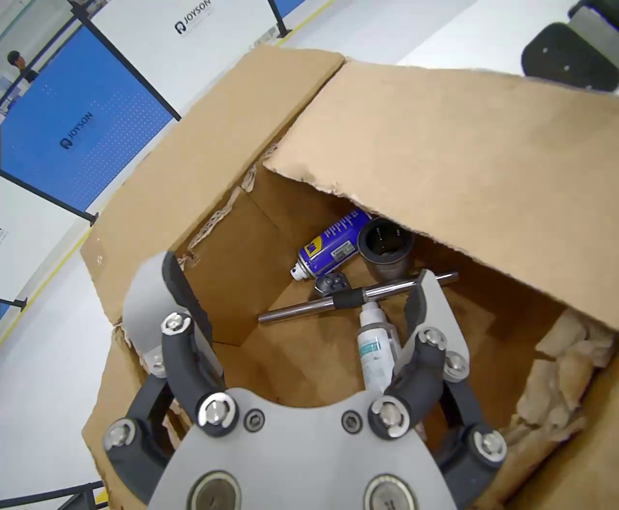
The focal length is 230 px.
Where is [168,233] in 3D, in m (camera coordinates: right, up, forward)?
(-0.113, 0.024, 0.195)

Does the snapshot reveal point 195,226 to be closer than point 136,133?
Yes

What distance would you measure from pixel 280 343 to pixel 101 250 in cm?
21.4

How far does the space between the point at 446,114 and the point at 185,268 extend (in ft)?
0.74

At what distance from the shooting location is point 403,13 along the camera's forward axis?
1.71 m

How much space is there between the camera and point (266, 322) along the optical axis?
0.29 metres

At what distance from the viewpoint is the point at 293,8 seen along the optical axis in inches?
90.85

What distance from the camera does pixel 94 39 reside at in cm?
163.7

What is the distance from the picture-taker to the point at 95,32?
1.61 m

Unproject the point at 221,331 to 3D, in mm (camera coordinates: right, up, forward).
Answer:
(-92, -81, 266)

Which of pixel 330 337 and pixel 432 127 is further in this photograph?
pixel 330 337

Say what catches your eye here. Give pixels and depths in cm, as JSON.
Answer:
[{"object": "white bottle", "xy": [374, 347], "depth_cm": 20.0}, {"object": "black cylinder", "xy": [387, 246], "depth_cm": 22.9}, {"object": "metal rod", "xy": [310, 309], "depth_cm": 26.7}, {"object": "blue spray can", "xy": [328, 246], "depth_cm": 26.4}, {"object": "cardboard box", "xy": [435, 144], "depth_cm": 14.0}]

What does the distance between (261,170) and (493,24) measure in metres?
0.55

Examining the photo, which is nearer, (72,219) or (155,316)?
(155,316)

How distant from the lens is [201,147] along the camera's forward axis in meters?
0.22

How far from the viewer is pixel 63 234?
2.37 metres

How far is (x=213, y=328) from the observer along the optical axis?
0.26 m

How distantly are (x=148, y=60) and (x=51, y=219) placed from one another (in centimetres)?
185.2
